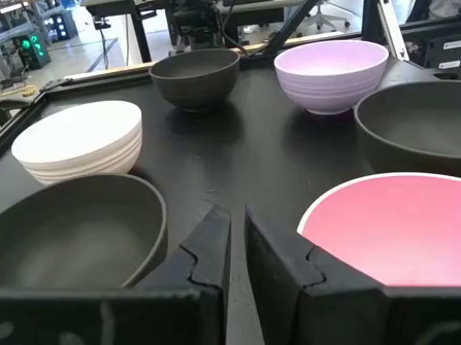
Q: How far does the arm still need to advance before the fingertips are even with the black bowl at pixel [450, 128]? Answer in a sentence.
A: The approach depth from the fingertips to the black bowl at pixel [450, 128] is about 23.4 cm.
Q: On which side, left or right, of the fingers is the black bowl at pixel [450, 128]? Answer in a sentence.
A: To grasp the black bowl at pixel [450, 128], the jaws have to slide right.
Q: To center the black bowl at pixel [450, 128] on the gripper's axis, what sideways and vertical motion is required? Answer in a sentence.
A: The alignment correction needed for the black bowl at pixel [450, 128] in the gripper's frame is 23.8 cm to the right and 2.7 cm down.
